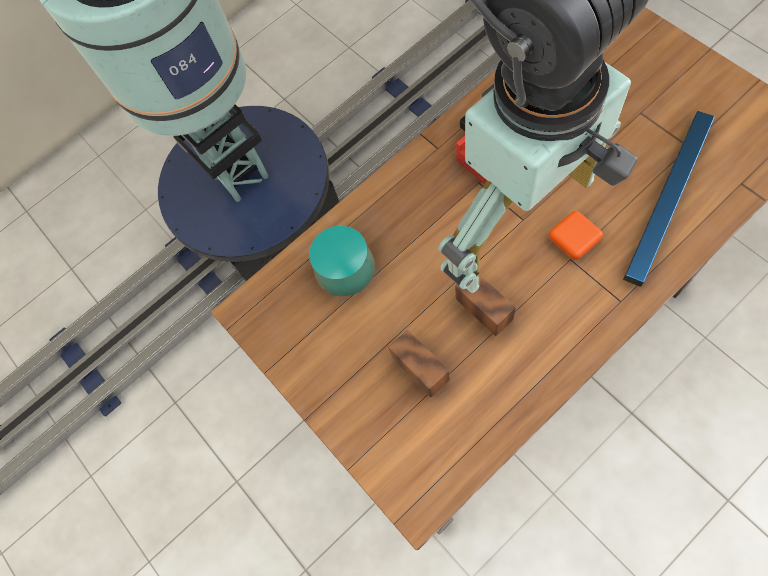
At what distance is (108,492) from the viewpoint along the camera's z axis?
183.1cm

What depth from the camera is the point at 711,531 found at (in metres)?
1.621

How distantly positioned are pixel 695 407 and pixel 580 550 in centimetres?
48.4

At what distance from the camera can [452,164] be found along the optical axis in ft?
4.064

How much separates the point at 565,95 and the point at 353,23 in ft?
6.715

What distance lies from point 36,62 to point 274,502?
4.973 ft

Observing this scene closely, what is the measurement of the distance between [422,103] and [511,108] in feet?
5.677

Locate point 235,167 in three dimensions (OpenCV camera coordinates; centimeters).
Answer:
(-38.9, -31.6, 172.5)

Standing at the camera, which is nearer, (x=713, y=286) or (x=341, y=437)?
(x=341, y=437)

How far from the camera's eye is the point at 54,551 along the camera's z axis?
1.787 metres

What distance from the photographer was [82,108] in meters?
2.259

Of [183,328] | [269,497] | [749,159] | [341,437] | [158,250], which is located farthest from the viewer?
[158,250]

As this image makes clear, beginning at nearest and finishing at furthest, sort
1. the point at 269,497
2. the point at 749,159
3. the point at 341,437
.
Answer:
the point at 341,437 < the point at 749,159 < the point at 269,497

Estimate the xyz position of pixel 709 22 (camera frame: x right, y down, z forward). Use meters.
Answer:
(1.081, -0.882, 2.185)

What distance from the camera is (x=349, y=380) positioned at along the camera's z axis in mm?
1106

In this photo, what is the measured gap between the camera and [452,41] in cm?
227.9

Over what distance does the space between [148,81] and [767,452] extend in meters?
1.695

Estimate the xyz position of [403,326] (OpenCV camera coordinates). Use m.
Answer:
(0.033, 0.066, 1.130)

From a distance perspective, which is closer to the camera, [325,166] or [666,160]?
[666,160]

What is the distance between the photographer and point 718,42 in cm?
215.2

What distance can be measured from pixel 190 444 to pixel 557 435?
1.013 metres

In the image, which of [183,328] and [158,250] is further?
[158,250]

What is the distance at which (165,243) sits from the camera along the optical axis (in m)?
2.109
